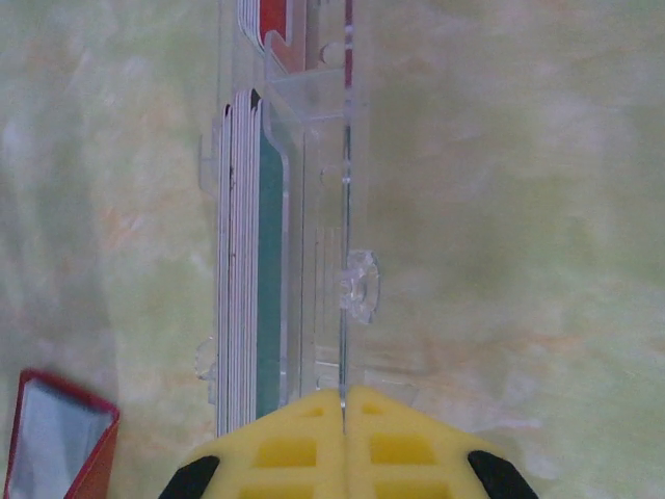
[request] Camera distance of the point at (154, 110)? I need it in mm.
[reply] 235 millimetres
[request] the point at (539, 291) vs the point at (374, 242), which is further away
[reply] the point at (374, 242)
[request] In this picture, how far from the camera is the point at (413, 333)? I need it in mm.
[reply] 183 millimetres
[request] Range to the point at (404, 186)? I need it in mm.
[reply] 183 millimetres
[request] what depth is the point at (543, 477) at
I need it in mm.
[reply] 165 millimetres
